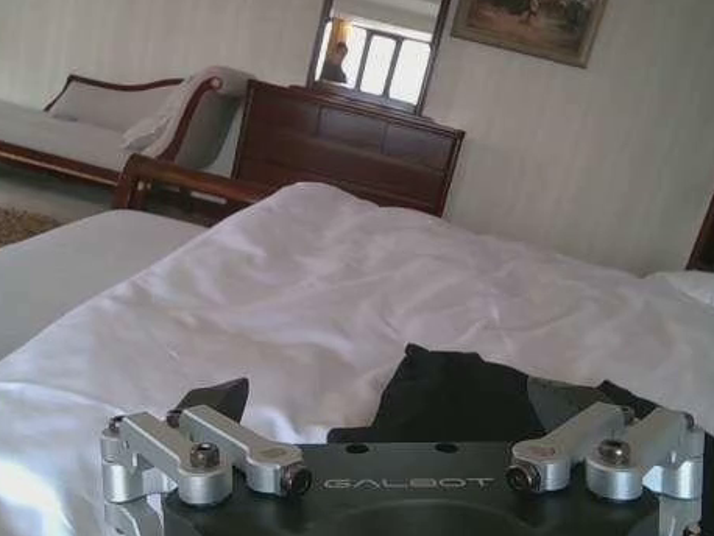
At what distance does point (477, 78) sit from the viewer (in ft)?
11.474

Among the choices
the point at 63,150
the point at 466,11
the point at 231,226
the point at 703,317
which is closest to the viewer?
the point at 231,226

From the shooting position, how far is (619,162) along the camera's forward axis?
3.554 metres

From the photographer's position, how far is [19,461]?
356 mm

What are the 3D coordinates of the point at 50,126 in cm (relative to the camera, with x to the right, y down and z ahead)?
(-159.8, -73.7, 316.2)

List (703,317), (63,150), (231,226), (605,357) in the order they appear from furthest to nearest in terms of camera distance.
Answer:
(63,150) → (703,317) → (231,226) → (605,357)

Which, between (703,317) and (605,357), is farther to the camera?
(703,317)

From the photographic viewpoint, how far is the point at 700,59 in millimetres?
3390

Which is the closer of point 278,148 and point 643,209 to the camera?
point 278,148

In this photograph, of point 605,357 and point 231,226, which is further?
point 231,226

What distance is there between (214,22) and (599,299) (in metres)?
3.018

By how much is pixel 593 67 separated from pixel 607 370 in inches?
120.46

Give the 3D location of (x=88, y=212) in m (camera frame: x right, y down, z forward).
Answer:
(-1.381, -0.285, 3.133)

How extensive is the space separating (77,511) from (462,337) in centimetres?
55.8

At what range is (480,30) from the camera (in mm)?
3426

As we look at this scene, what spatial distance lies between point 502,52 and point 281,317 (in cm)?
315.7

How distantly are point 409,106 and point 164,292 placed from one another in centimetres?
305.2

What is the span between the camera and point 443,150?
3.169m

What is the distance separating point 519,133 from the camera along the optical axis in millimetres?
3555

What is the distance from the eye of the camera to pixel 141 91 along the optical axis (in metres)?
3.521

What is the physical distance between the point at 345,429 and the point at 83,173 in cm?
294.2

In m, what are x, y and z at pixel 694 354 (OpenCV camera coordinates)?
(0.554, 0.142, 1.009)

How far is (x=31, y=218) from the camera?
9.307ft
